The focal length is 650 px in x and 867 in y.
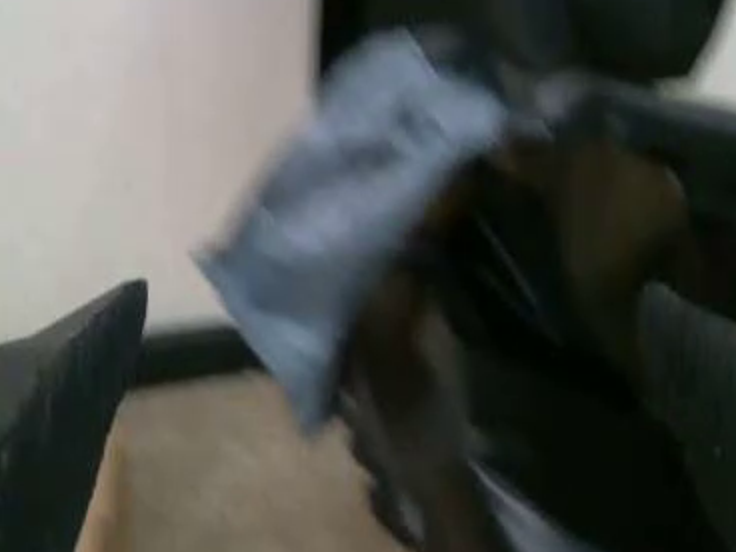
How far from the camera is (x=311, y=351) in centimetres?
26.1

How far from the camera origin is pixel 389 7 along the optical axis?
16.25 inches

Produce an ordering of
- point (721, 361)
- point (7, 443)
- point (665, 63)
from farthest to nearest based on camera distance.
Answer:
point (665, 63) → point (721, 361) → point (7, 443)

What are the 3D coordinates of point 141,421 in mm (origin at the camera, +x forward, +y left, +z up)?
(567, 203, -98)

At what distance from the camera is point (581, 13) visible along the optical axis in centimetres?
47.8

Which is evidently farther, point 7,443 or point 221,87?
point 221,87

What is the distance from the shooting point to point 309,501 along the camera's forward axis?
1.725 ft

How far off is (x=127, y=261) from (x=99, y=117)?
0.10m

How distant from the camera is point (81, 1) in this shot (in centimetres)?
44.0

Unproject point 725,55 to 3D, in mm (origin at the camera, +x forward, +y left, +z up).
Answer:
(580, -312, 144)

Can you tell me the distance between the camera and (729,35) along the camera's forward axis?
57.1cm

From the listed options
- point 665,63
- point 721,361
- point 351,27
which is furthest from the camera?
point 665,63

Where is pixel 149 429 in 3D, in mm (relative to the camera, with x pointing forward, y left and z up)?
(561, 194, -102)

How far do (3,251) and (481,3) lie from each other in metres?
0.39

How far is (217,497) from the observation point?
522mm

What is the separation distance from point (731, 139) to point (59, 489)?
7.23 inches

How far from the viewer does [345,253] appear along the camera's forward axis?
246 mm

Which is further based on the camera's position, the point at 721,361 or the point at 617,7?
the point at 617,7

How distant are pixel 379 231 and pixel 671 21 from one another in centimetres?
36.4

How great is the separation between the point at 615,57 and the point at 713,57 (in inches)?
5.36

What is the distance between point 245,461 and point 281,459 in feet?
0.10

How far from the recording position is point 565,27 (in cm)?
47.7

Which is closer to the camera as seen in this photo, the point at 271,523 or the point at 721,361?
the point at 721,361
